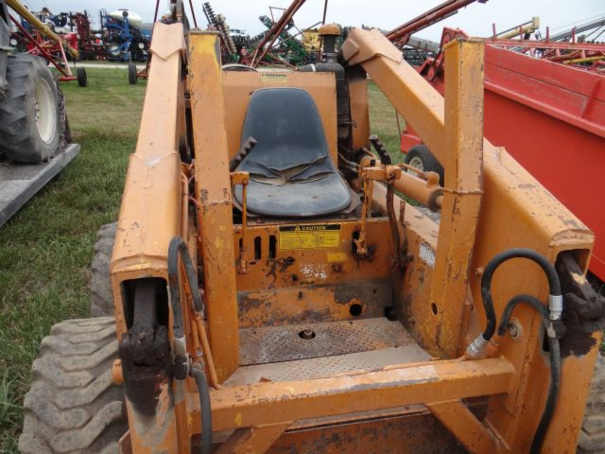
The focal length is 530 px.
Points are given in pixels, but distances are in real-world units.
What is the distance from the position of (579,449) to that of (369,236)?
1307mm

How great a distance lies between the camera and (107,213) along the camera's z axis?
17.4 ft

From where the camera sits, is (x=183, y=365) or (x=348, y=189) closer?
(x=183, y=365)

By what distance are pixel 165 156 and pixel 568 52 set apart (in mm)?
9849

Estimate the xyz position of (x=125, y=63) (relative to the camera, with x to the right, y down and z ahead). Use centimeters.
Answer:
(-1079, -996, 3259)

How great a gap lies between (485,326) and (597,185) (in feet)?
8.22

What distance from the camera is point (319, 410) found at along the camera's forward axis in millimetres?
1765

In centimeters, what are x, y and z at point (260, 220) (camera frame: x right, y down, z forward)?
(-22, -4, 276)

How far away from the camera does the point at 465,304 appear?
216 centimetres

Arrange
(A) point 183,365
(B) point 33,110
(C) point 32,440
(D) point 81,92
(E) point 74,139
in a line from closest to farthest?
1. (A) point 183,365
2. (C) point 32,440
3. (B) point 33,110
4. (E) point 74,139
5. (D) point 81,92

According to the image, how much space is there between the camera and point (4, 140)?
535 cm

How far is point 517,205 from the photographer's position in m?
1.90

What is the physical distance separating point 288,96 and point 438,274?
1.56 meters

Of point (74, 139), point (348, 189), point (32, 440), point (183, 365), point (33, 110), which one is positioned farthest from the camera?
point (74, 139)

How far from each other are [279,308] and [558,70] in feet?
11.3

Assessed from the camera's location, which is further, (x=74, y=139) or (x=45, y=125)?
(x=74, y=139)

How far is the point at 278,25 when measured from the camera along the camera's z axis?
8.95 metres

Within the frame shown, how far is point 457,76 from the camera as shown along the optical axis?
2021 millimetres

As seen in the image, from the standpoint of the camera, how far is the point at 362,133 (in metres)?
3.73

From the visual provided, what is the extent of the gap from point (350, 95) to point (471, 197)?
5.96 ft

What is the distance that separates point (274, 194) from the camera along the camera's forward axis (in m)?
2.93

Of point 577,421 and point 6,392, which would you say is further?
point 6,392

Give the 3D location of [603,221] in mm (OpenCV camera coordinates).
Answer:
(2227, -43, 3957)
